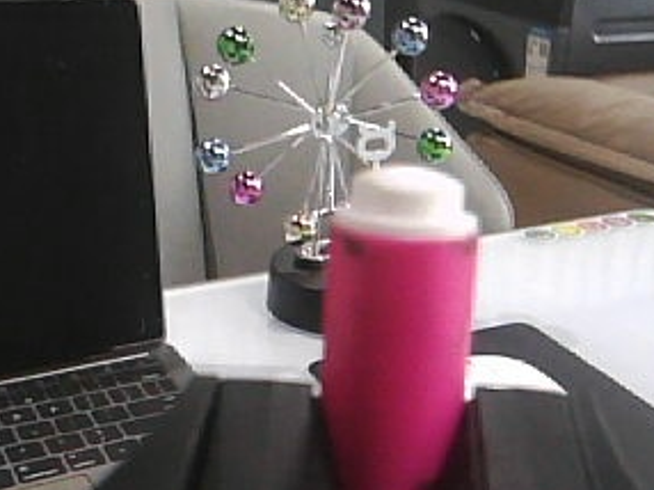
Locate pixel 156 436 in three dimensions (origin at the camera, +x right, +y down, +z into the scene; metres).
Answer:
(-0.015, 0.017, 0.101)

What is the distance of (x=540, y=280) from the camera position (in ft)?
2.608

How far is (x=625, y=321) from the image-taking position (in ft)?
2.423

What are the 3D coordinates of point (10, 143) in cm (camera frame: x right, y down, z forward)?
(-16.8, -5.4, 60.7)

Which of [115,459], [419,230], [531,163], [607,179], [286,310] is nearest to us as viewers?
[419,230]

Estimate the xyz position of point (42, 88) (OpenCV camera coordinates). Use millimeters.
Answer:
(-152, -84, 610)

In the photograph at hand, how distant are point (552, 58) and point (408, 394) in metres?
1.793

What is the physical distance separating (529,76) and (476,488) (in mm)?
1835

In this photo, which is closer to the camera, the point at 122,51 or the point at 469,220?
the point at 469,220

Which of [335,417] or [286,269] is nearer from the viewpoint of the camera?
[335,417]

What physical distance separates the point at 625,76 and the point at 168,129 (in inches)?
45.27

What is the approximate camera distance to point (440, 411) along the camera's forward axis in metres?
0.106

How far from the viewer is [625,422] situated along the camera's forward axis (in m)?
0.612

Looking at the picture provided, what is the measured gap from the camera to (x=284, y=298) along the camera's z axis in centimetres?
72.0

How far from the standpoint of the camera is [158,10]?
0.960m

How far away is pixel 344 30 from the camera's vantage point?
2.183 feet

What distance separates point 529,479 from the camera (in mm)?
95

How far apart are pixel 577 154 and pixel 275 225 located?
2.428 ft

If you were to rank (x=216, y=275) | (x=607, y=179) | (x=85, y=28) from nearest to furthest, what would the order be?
(x=85, y=28), (x=216, y=275), (x=607, y=179)

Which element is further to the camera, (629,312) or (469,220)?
(629,312)

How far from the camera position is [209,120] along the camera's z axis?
0.950m

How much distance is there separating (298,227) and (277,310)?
0.181 feet

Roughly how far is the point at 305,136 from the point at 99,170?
205 millimetres
